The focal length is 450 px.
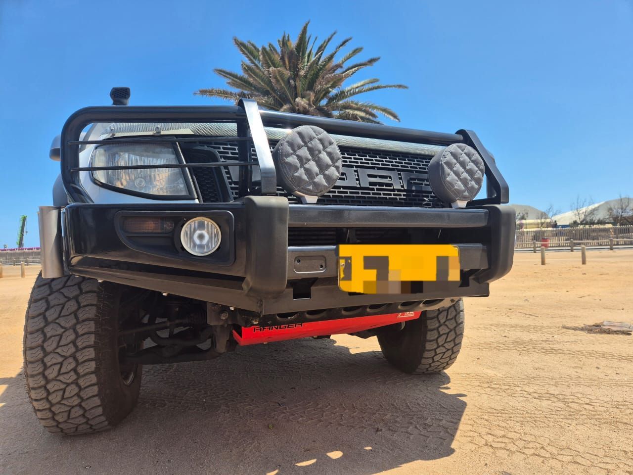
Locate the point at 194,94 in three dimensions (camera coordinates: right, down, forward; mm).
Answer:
(-4176, -4884, 15336)

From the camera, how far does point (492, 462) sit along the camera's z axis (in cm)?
204

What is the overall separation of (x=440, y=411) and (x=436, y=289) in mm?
922

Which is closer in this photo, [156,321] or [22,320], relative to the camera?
[156,321]

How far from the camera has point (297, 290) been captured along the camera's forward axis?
1.95 meters

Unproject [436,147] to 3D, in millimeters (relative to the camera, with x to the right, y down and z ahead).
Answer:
(761, -570, 2854)

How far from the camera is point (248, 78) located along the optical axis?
16.0 m

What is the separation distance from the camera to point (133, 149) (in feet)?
7.39

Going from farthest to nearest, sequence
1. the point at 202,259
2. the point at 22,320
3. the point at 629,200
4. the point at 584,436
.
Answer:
the point at 629,200, the point at 22,320, the point at 584,436, the point at 202,259

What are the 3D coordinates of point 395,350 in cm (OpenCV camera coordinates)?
(61, 87, 347)

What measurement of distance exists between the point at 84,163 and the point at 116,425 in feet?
4.67

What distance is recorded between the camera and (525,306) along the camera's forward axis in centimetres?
646

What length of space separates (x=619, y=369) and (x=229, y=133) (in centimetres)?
322

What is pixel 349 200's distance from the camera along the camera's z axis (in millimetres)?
2396

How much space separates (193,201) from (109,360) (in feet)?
3.12

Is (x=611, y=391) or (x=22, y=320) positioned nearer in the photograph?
(x=611, y=391)

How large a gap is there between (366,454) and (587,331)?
11.5 feet

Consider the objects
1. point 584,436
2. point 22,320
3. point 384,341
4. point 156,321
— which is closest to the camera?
point 584,436

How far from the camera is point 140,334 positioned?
267 cm

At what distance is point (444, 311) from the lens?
10.1 ft

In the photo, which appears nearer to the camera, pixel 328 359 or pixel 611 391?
pixel 611 391

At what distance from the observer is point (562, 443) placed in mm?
2180

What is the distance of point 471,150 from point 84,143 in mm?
1881
